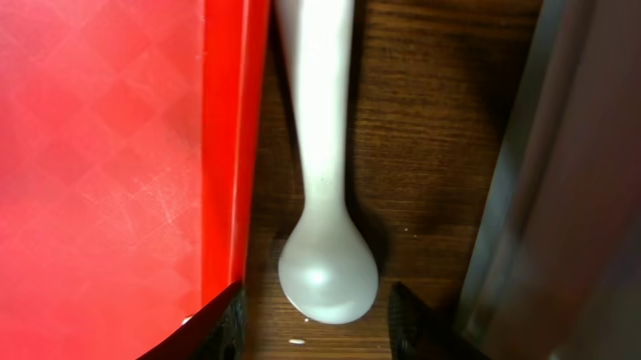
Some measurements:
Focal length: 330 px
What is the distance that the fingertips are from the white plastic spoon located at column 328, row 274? 10 millimetres from the fingertips.
